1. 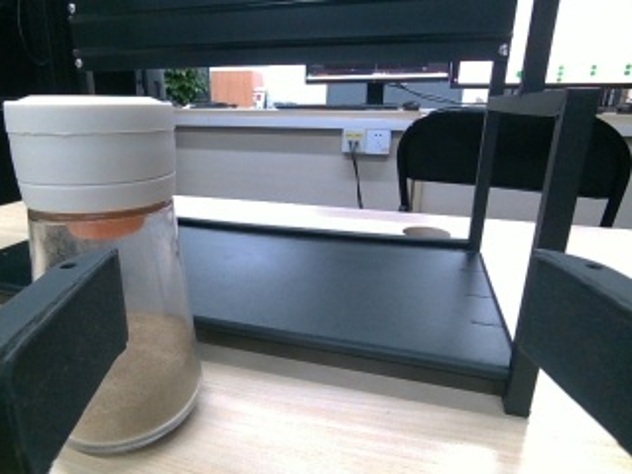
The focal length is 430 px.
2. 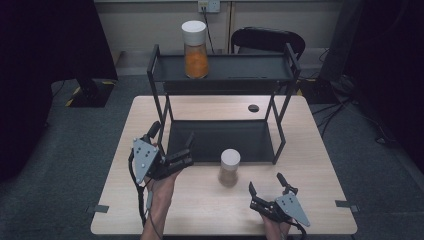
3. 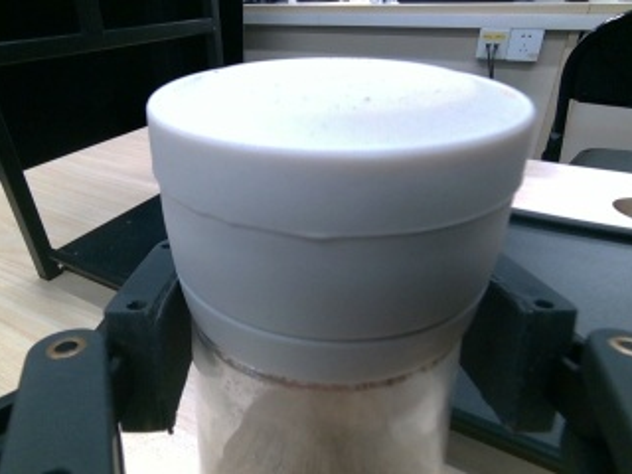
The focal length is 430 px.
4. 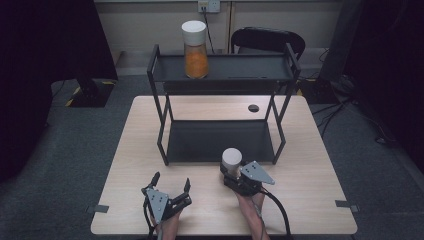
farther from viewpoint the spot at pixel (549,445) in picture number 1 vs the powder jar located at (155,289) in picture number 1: the spot at pixel (549,445) in picture number 1
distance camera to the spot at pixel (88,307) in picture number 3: 325 millimeters
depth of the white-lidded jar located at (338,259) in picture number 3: 57 millimeters
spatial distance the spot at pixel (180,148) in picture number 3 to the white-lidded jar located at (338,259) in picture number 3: 26 millimeters
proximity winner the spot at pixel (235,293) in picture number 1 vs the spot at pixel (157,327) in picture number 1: the spot at pixel (157,327) in picture number 1
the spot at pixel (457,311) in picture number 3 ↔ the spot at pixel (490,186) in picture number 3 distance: 22 millimeters
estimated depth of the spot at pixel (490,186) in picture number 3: 60 millimeters
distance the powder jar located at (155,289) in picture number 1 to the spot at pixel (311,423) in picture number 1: 113 millimeters
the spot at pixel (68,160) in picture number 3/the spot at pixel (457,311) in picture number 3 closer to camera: the spot at pixel (457,311) in picture number 3
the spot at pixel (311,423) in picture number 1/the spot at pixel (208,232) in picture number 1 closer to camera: the spot at pixel (311,423) in picture number 1
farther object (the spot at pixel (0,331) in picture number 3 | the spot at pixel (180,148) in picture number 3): the spot at pixel (0,331) in picture number 3
